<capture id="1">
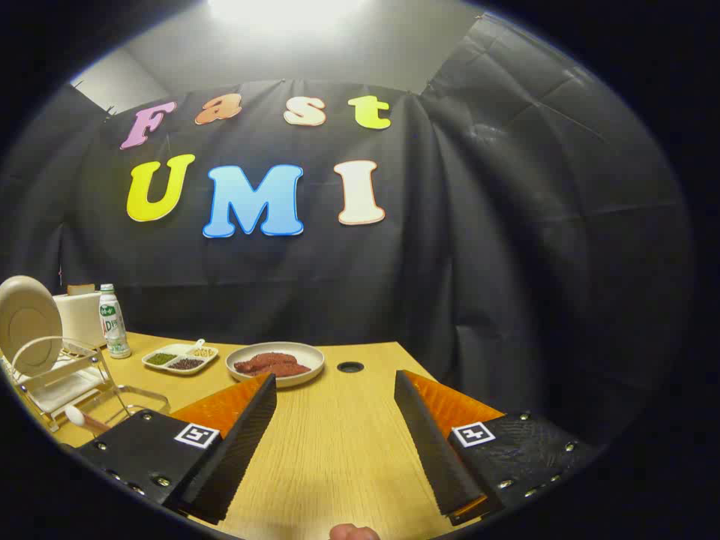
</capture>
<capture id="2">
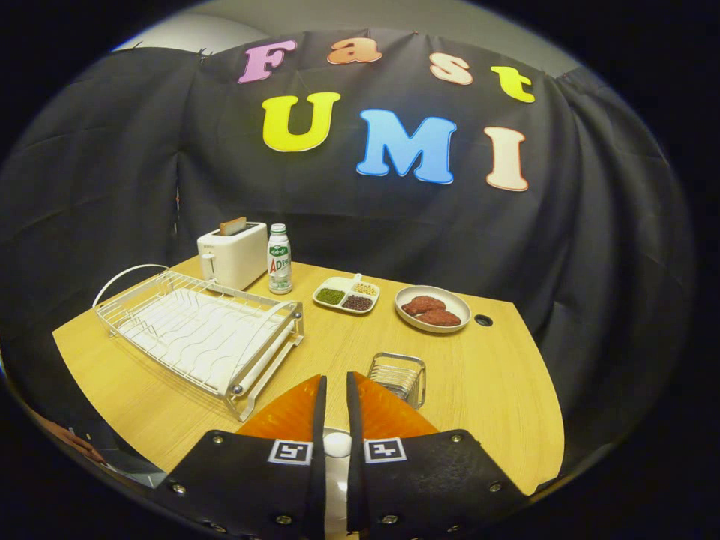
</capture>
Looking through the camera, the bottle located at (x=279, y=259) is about 22.7 inches away.
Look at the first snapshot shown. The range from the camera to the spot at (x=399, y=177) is 33.1 inches.
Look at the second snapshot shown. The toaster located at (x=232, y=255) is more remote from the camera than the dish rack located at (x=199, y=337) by 5.8 inches.
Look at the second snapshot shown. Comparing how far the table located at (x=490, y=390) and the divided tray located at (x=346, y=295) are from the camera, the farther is the divided tray.
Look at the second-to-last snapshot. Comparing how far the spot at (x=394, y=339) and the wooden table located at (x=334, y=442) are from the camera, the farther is the spot at (x=394, y=339).
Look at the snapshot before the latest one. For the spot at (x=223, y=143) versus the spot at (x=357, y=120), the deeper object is the spot at (x=357, y=120).
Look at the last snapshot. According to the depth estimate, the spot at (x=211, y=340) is 15.2 inches from the camera.
